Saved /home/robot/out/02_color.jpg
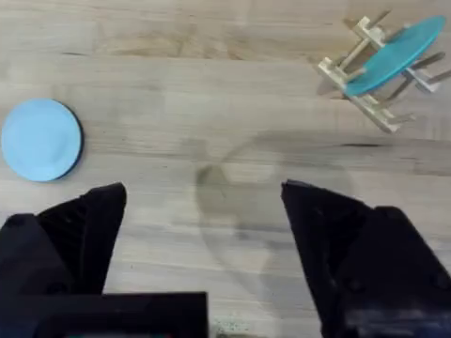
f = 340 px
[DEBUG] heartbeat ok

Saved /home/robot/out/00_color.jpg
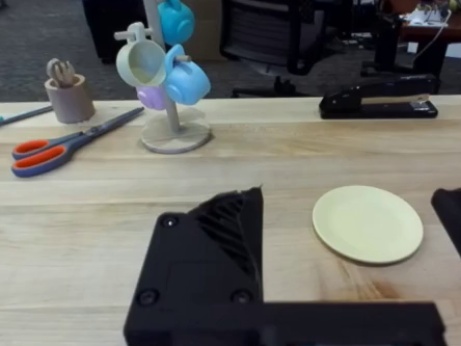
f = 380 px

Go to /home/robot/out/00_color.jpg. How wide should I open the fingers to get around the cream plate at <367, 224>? 11.5 centimeters
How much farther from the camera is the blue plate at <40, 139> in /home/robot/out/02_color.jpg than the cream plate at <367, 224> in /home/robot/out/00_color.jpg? 6.9 centimeters
